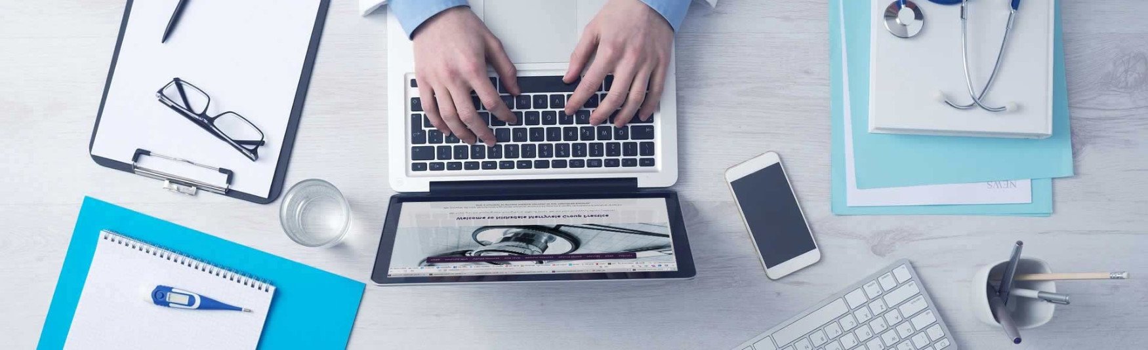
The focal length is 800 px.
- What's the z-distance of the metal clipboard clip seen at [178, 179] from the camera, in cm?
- 90.6 centimetres
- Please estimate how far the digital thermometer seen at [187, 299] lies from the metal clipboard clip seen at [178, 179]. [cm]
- 13.6 centimetres
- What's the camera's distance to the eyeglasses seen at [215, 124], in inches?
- 35.6 inches
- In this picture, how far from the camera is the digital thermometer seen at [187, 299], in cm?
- 90.3 centimetres
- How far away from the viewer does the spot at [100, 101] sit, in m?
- 0.917 metres
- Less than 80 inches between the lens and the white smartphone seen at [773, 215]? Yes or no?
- Yes
